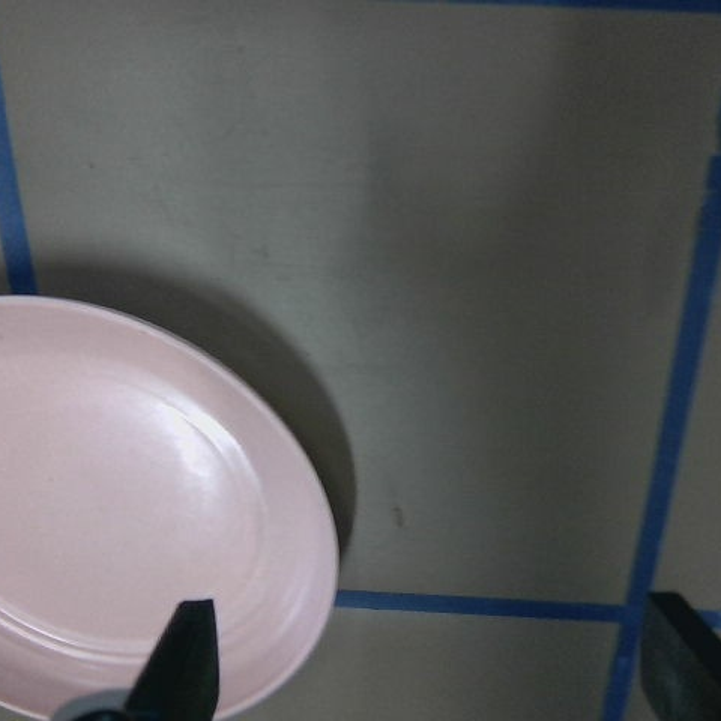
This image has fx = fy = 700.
> Compute the distance along the gripper's forward axis from the finger tips to the pink plate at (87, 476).
A) 5 inches B) 10 inches C) 22 inches
A) 5 inches
> Exercise: find the lateral displacement from the fingertips to the pink plate.
A) right 5 inches B) left 5 inches
B) left 5 inches
